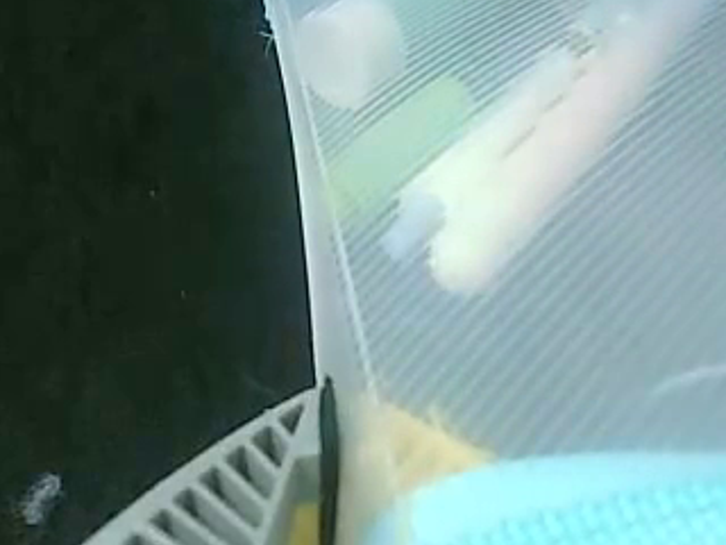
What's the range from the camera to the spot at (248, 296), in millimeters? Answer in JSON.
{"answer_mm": 268}
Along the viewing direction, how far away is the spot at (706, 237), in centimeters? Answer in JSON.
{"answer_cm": 23.5}
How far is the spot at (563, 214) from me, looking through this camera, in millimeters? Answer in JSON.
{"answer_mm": 238}
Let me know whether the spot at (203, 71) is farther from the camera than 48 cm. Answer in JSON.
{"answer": false}
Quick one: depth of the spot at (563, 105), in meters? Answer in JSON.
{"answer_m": 0.253}
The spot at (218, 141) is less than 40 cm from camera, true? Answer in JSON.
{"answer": true}
